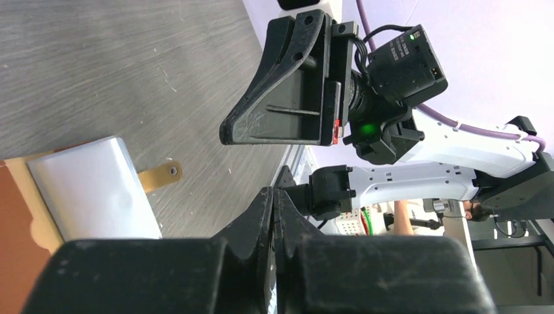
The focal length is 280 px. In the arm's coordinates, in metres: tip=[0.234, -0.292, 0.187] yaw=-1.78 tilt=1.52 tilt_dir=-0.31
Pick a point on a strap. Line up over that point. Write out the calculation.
Strap: at (158, 176)
Where the gripper would land: (74, 239)
Gap right in the image ≈ 0.052 m
Gap up in the image ≈ 0.081 m
Image right, in the arm's axes = (cos(yaw), sin(yaw)) = (cos(-1.78), sin(-1.78)) = (-0.208, -0.978)
Image up, in the arm's axes = (-sin(yaw), cos(yaw)) = (0.978, -0.208)
Move = gap right × image right + gap up × image up = 0.052 × (-0.208, -0.978) + 0.081 × (0.978, -0.208) = (0.068, -0.068) m
Target = tip + move = (0.234, -0.292) + (0.068, -0.068) = (0.302, -0.360) m
Distance to move = √(0.068² + (-0.068)²) = 0.096 m
Lined up before the move (within 0.02 m)? 0.096 ≥ 0.02, so no
